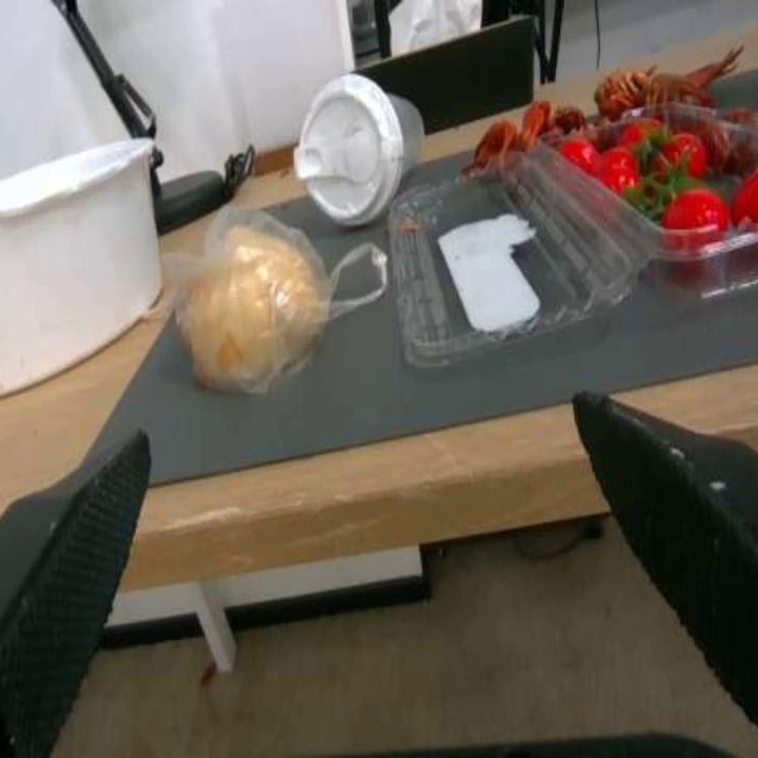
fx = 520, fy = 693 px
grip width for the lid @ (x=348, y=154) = 8.7 centimeters.
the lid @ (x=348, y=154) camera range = 41.1 centimeters.
